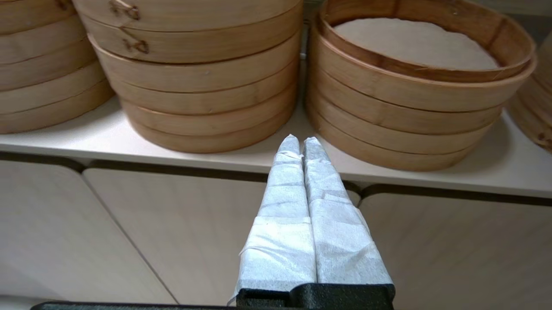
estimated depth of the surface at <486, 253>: 46.8 cm.
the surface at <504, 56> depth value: 35.7 cm.
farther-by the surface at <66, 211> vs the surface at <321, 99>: 14.1 cm.
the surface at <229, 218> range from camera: 47.0 cm.
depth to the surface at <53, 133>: 40.0 cm.
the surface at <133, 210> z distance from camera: 48.2 cm.
